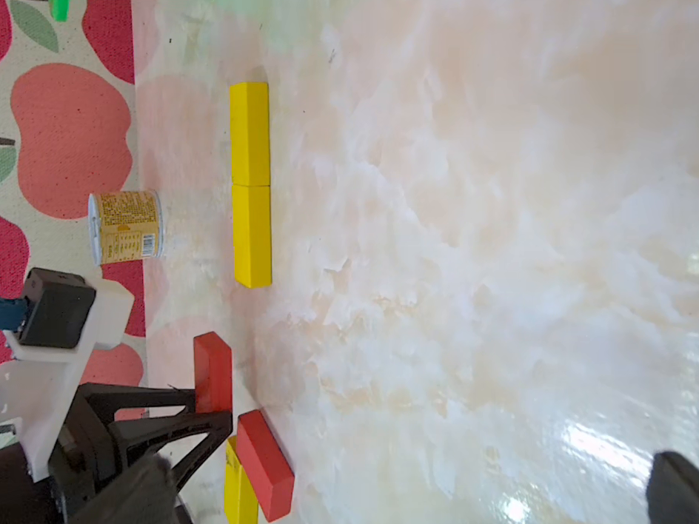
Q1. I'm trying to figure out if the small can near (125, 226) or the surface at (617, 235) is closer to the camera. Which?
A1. The surface at (617, 235)

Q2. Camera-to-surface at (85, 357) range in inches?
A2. 11 inches

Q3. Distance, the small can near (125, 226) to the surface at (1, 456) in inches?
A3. 13 inches

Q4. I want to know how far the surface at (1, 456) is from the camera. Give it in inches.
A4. 11 inches

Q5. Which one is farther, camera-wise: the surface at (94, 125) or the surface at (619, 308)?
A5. The surface at (94, 125)

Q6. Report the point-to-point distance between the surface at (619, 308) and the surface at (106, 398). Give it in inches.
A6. 11 inches

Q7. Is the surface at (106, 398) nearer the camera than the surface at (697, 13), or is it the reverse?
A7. The surface at (697, 13)

